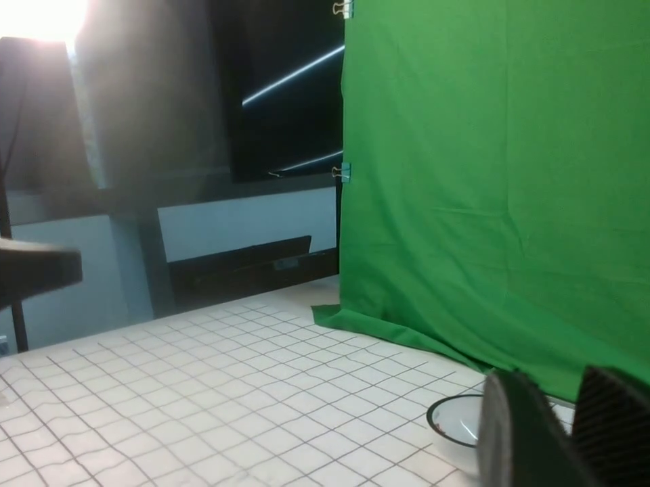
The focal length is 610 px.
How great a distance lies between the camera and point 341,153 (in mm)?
1126

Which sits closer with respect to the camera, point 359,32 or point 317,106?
point 359,32

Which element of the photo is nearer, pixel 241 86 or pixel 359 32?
pixel 359 32

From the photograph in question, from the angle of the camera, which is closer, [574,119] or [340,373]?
[574,119]

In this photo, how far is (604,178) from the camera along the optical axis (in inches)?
27.23

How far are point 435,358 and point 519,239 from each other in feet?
0.72

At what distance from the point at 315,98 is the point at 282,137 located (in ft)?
0.36

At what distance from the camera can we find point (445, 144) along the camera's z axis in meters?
0.86

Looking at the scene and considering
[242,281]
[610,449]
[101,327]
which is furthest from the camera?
[242,281]

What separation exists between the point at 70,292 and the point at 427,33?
2.327 ft

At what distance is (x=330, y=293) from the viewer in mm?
1219

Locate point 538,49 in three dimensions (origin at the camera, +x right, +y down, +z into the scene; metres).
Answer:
(0.254, -0.230, 0.736)

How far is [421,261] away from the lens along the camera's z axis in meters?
0.91

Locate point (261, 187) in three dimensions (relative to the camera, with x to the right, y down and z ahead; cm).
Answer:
(-12.6, -11.3, 122.8)

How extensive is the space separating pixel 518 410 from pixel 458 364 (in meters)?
0.80

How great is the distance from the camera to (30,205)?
993mm

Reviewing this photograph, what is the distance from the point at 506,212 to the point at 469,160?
90 mm

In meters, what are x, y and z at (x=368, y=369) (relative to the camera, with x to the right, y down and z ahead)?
(0.061, 0.177, 0.855)

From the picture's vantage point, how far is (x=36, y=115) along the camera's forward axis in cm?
98.1

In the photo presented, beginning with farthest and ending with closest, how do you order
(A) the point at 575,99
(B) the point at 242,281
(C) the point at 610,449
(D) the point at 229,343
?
(B) the point at 242,281 → (D) the point at 229,343 → (A) the point at 575,99 → (C) the point at 610,449

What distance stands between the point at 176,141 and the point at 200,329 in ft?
1.15

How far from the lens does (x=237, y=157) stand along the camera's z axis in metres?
1.19

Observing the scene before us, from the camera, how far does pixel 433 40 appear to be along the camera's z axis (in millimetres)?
855
